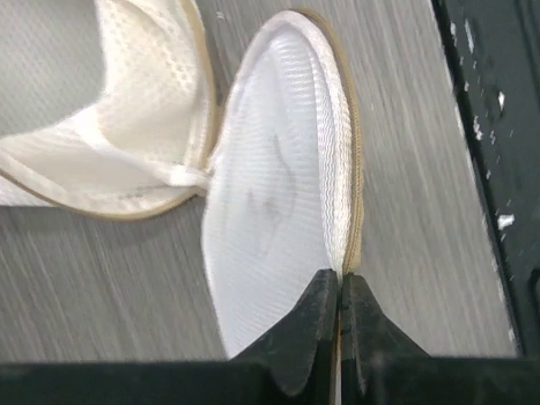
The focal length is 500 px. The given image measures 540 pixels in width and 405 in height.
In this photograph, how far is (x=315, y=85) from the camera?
163mm

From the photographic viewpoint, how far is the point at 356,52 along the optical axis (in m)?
0.284

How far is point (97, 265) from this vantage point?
0.315 m

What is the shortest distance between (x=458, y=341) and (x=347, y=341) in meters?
0.228

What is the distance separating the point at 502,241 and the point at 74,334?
10.40 inches

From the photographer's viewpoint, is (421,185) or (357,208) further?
(421,185)

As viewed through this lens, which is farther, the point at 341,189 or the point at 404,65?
the point at 404,65

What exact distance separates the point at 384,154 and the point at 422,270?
0.072 metres

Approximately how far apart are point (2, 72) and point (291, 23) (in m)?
0.211

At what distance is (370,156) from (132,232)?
147 millimetres

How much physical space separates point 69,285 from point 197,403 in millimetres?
309

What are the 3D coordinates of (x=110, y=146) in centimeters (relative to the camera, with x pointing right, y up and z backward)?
(-7.9, 2.8, -27.1)

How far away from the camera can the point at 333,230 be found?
142 millimetres

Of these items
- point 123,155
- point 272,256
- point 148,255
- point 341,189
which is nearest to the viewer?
point 341,189

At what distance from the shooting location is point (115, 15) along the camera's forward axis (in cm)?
26.6

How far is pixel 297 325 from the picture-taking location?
98 millimetres

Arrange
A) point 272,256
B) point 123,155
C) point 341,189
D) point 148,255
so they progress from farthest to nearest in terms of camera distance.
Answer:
point 148,255
point 123,155
point 272,256
point 341,189

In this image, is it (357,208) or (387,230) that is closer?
(357,208)

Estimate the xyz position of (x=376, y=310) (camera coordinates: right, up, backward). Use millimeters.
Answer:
(24, -24, -107)

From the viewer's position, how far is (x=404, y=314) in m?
0.290

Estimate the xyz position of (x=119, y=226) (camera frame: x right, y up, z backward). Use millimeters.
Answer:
(-87, -14, -311)

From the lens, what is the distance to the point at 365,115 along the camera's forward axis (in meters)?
0.285

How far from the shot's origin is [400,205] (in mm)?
286
